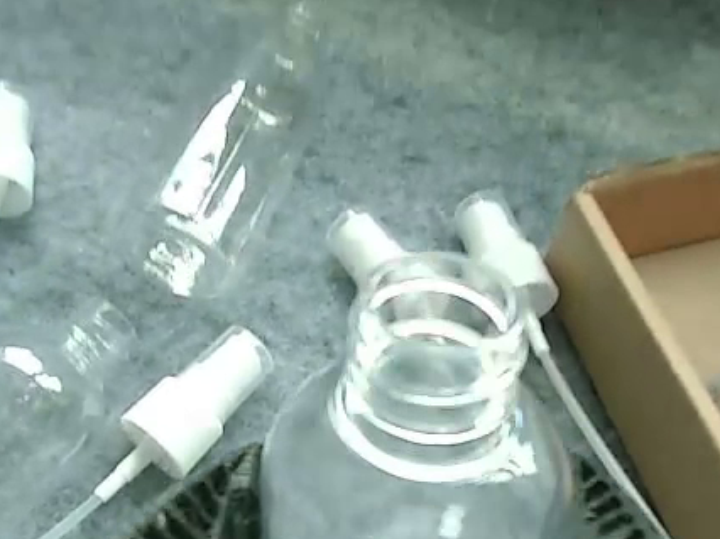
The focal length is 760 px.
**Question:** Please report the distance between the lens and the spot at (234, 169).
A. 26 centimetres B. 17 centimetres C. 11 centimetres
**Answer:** A

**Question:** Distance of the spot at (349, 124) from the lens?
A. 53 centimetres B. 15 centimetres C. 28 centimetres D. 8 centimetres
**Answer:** C

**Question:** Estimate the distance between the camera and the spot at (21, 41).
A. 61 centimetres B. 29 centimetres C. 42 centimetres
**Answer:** B

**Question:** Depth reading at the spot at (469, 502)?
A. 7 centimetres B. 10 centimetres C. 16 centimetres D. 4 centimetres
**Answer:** B

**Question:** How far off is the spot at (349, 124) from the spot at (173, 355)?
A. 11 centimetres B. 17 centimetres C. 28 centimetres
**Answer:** A

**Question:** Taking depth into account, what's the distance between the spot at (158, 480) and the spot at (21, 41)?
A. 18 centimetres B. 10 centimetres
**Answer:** A

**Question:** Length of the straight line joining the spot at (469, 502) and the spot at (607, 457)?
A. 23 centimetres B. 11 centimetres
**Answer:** B

